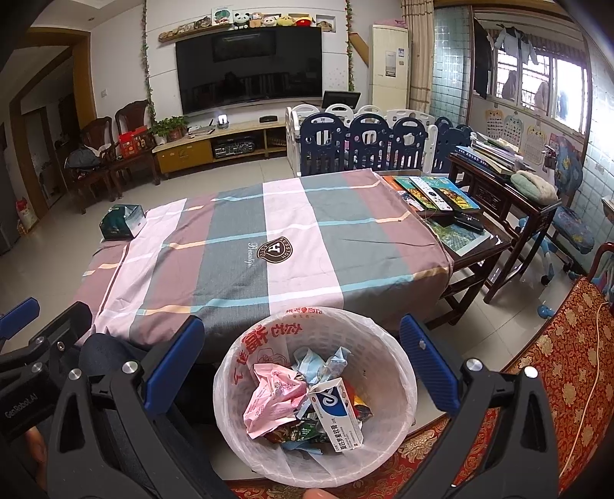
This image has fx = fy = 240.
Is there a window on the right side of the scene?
Yes, there is a window on the right side of the scene.
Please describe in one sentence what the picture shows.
The picture shows a living room viewed between two gripper devices with blue pads, with a lined bin of discarded wrappers in the foreground, a cloth-covered table behind it, and a television on the far wall.
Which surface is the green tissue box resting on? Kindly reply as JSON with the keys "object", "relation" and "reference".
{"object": "green tissue box", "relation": "on", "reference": "table covered with a striped cloth"}
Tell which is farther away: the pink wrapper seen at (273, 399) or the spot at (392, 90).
The spot at (392, 90).
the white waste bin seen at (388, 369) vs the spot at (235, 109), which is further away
The spot at (235, 109).
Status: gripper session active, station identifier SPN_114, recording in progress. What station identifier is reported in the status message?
The reported station identifier is SPN_114.
